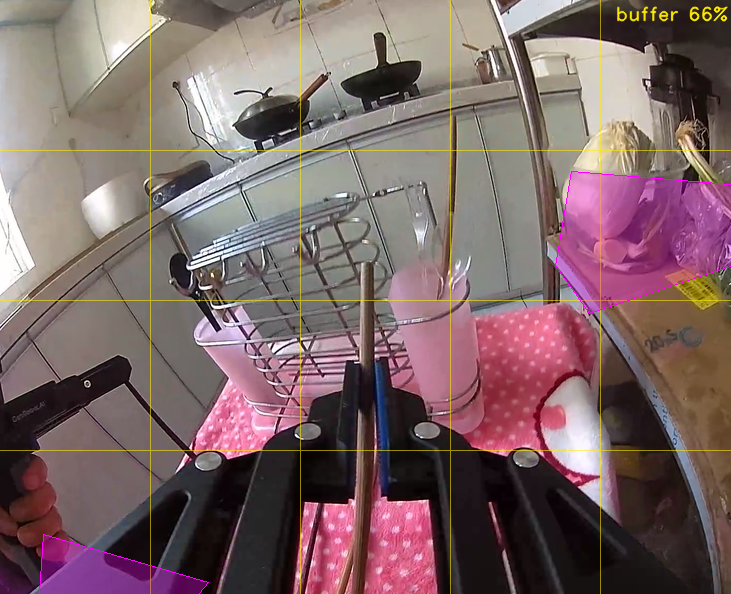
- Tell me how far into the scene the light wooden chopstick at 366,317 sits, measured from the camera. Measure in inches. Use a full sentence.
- In this image, the depth of the light wooden chopstick at 366,317 is roughly 5.2 inches.
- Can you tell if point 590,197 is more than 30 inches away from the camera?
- no
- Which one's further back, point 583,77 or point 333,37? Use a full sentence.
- Seen from the camera, of point 583,77 and point 333,37 the further one is point 333,37.
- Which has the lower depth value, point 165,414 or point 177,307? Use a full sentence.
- Out of point 165,414 and point 177,307, closest to the camera is point 165,414.
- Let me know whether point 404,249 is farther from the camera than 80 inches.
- no
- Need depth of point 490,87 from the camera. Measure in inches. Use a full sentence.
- The range from the camera to point 490,87 is 28.9 inches.
